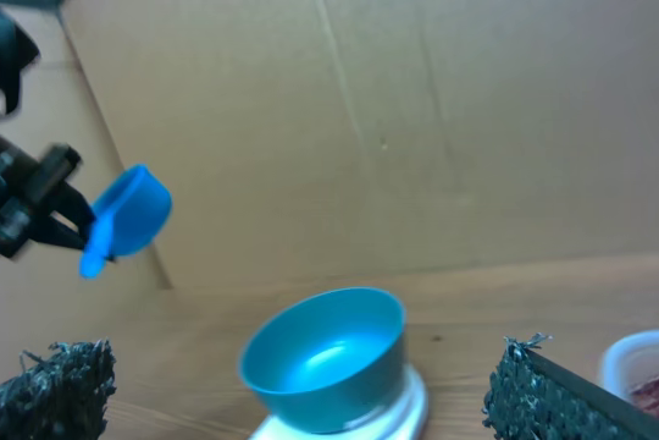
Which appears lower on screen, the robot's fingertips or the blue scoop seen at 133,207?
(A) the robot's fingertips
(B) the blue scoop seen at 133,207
A
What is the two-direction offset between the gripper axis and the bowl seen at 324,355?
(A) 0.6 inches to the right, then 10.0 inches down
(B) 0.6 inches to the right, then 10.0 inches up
A
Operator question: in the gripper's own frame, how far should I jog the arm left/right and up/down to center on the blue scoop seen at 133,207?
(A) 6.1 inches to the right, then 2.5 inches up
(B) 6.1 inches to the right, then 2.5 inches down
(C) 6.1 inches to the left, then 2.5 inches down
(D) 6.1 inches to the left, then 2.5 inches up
C
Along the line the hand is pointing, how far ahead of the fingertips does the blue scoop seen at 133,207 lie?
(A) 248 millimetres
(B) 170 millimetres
A
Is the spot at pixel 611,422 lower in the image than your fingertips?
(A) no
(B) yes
B
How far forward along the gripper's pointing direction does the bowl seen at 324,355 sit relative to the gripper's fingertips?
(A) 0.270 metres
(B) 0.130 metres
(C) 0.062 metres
A
